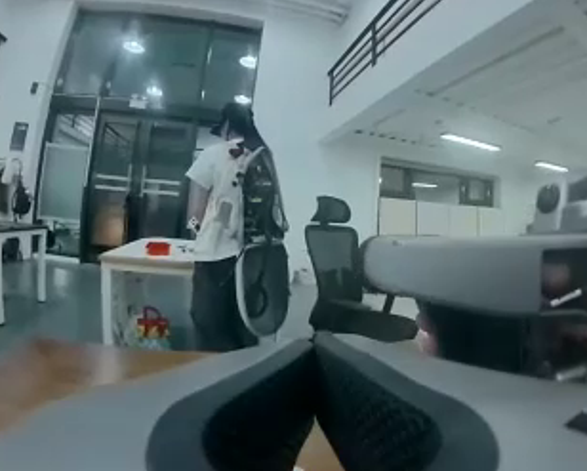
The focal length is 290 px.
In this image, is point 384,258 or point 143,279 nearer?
point 384,258

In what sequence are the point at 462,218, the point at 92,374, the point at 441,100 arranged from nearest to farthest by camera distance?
the point at 92,374 < the point at 441,100 < the point at 462,218

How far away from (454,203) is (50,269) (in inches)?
286.81

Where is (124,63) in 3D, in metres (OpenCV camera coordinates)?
(-2.883, -2.790, 3.938)

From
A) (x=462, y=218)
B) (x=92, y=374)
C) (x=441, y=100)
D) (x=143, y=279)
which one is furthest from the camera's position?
(x=462, y=218)

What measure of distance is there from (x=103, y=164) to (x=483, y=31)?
16.695 ft

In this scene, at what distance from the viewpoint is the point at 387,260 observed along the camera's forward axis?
4.67 inches

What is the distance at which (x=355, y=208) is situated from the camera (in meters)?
4.89

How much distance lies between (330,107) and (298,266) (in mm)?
2657

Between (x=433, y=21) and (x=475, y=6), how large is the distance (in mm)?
549

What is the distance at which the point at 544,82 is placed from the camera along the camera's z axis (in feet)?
6.84

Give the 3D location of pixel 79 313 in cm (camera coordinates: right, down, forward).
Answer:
(-200.5, 77.6, 236.7)

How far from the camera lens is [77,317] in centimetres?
227.7

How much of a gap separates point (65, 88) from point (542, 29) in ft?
20.48

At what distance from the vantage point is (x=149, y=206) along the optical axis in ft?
14.11

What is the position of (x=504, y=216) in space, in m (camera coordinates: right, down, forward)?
(4.892, -0.338, 5.730)

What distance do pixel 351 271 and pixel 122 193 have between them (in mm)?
3956

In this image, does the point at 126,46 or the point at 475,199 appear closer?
the point at 126,46

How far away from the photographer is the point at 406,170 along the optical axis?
5287 mm

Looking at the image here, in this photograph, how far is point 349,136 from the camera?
15.596ft

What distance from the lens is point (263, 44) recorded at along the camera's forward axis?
419.6cm

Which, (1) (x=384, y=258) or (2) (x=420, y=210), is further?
(2) (x=420, y=210)

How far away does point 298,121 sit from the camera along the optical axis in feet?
14.75
